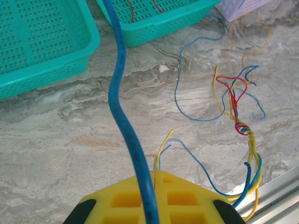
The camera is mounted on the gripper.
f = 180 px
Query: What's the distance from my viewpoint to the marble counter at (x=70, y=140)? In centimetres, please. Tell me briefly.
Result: From the lens, the marble counter at (x=70, y=140) is about 32.7 cm away.
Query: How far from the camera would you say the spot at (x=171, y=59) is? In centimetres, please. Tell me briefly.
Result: From the lens, the spot at (x=171, y=59) is about 39.7 cm away.
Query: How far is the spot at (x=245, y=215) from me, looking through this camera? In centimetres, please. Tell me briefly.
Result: The camera sees the spot at (x=245, y=215) at a depth of 33.2 cm.
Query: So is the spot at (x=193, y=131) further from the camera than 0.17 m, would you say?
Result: Yes
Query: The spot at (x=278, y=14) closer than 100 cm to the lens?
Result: Yes
